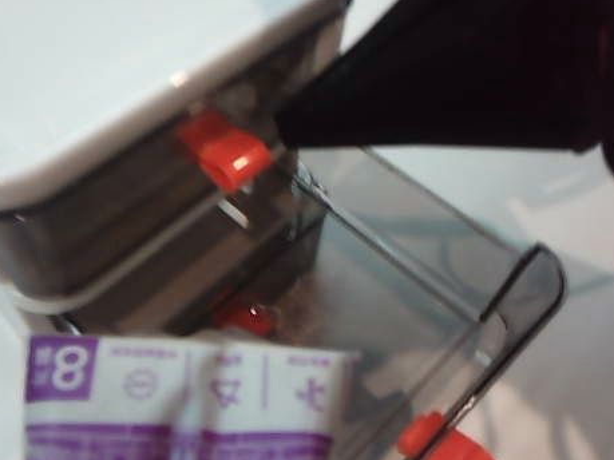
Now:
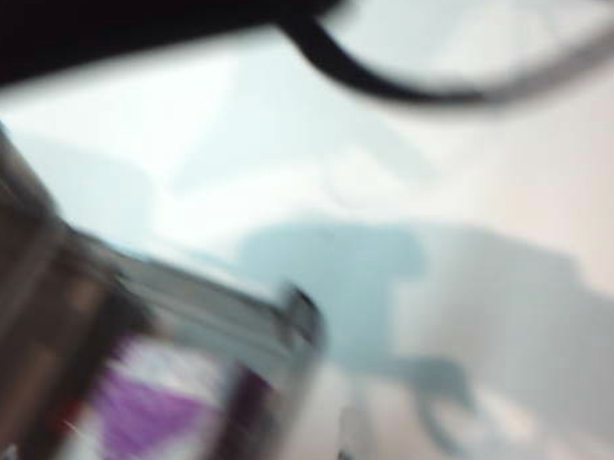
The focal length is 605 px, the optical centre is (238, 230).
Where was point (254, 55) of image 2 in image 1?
hidden
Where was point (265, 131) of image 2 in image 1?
hidden
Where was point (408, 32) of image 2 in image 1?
out of view
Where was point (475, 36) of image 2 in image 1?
out of view
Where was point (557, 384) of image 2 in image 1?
out of view
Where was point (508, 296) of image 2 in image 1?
out of view
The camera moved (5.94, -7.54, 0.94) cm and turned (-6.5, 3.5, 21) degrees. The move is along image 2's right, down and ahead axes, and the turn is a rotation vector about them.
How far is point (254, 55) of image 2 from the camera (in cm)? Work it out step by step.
In image 1: hidden, so can't triangulate
Depth by eye ~ 35.9 cm
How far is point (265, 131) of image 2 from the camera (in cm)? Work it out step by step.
In image 1: hidden, so can't triangulate
Depth by eye ~ 33.3 cm
